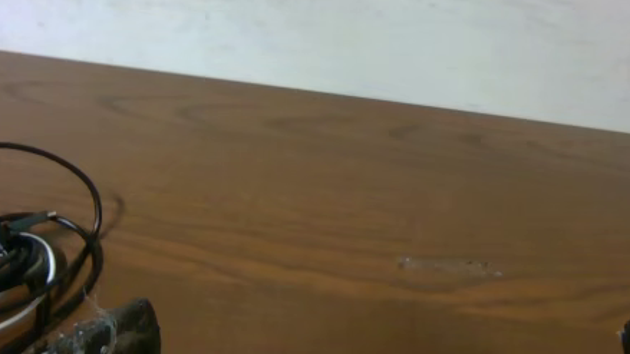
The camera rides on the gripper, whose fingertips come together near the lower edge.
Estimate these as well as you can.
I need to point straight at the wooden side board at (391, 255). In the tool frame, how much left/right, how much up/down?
right by 0.3 cm, then down by 13.9 cm

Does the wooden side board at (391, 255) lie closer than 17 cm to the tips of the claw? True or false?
false

